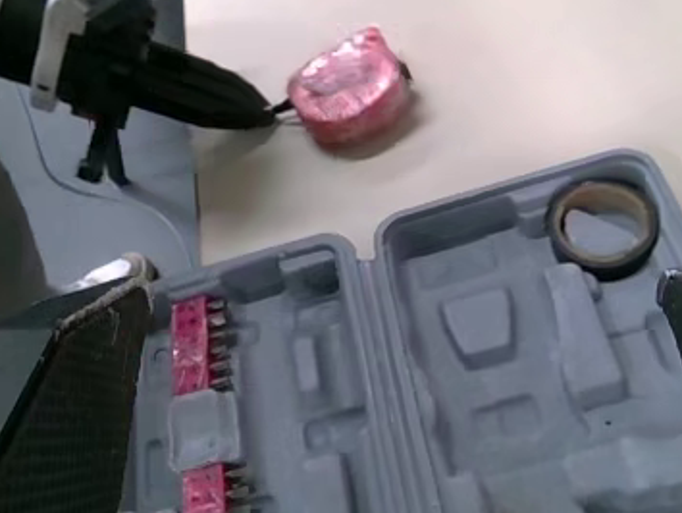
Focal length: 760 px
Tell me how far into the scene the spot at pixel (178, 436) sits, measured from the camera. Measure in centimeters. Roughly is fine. 30
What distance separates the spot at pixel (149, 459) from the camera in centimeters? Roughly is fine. 31
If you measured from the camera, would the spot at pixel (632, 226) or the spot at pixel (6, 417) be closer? spot at pixel (6, 417)
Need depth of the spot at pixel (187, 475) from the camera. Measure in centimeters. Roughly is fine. 29
